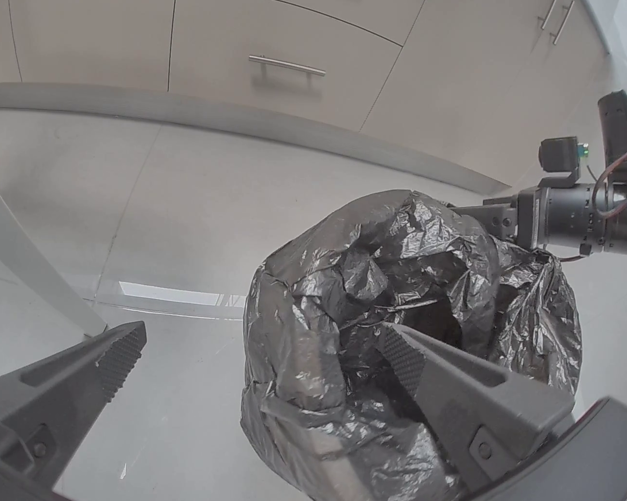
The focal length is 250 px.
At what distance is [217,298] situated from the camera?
0.34 metres

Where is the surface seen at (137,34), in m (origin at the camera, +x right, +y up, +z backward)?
(-0.303, 0.389, -0.269)

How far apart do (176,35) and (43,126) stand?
41.8cm

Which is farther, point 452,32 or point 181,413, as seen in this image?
point 452,32

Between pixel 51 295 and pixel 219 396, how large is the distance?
0.22m

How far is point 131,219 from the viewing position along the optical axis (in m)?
0.34

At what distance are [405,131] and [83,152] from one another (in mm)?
771

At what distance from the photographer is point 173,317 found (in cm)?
30.2

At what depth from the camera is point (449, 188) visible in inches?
35.03

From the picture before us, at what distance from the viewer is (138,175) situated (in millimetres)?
387

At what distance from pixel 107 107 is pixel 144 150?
0.19 metres

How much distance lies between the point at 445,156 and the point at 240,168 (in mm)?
610

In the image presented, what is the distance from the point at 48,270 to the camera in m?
0.12

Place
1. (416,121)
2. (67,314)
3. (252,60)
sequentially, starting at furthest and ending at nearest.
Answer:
(416,121) → (252,60) → (67,314)

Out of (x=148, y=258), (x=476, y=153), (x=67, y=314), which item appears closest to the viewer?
(x=67, y=314)

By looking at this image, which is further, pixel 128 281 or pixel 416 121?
pixel 416 121

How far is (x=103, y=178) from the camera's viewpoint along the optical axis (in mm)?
348

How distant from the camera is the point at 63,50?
0.23 metres

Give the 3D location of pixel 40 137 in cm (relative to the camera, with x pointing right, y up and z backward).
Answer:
(-60.4, 23.1, -30.7)

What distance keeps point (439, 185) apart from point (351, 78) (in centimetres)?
56.0

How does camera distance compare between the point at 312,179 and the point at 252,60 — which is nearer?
the point at 252,60

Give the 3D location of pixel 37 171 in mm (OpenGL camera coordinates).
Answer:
(-529, 132, -279)

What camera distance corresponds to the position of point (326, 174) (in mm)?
616
